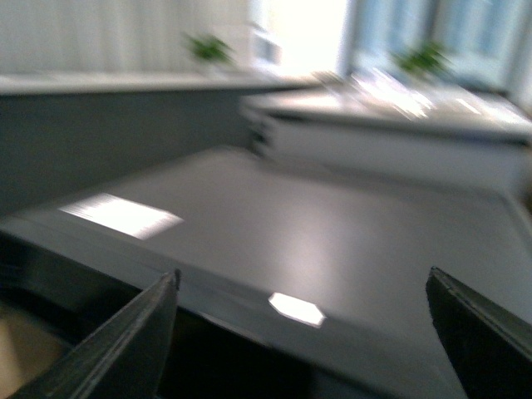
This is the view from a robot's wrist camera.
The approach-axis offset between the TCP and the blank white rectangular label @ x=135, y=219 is 302 millimeters.
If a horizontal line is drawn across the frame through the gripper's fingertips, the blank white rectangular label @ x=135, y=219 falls above it.
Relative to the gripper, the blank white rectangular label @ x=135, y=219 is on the left.
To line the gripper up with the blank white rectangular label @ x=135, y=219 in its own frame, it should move 187 millimeters left and 175 millimeters down.
